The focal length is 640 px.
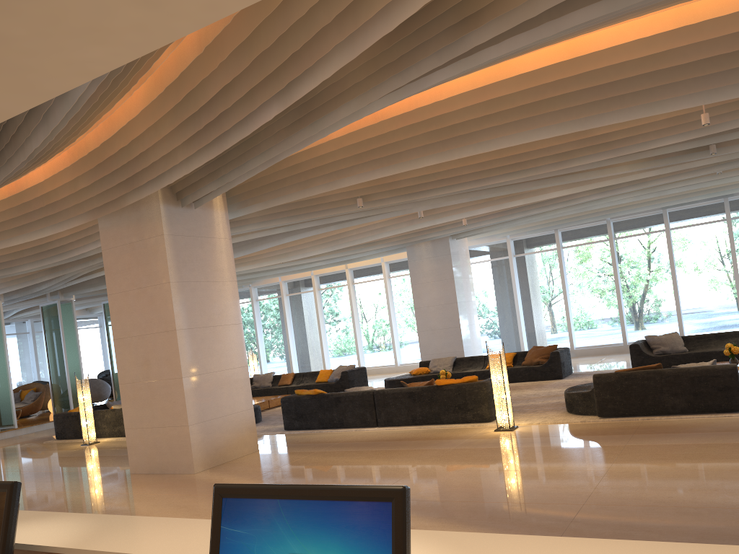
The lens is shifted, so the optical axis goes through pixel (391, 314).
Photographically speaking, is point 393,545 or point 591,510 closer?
point 393,545

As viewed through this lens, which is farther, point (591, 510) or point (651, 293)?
point (651, 293)

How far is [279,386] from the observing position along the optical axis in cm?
1687

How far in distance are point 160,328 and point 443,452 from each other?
4021mm

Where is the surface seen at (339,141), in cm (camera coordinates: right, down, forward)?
(-65, -214, 794)

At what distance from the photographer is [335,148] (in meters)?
8.00

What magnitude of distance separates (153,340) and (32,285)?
9.29 meters

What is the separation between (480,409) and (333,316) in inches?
505

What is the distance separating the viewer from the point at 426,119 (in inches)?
285

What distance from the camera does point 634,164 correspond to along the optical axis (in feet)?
33.4

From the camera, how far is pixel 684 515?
4473 millimetres

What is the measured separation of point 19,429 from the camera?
16157 millimetres

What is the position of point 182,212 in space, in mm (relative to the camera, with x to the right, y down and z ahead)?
(-2818, -1366, 8612)

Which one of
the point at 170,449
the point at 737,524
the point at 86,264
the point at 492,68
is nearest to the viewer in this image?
the point at 737,524

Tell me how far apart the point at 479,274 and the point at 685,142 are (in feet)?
32.5

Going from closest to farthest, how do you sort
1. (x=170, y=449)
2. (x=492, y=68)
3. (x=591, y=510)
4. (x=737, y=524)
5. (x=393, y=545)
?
(x=393, y=545)
(x=737, y=524)
(x=591, y=510)
(x=492, y=68)
(x=170, y=449)

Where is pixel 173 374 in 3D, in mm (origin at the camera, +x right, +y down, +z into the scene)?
(-2844, 784, 8346)

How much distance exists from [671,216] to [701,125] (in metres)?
8.46

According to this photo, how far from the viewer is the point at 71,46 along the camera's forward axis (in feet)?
6.57

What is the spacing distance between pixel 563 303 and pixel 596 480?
12.6m

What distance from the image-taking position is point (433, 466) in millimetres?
6933

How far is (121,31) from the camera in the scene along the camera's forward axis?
6.40ft

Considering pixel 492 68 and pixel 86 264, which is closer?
pixel 492 68
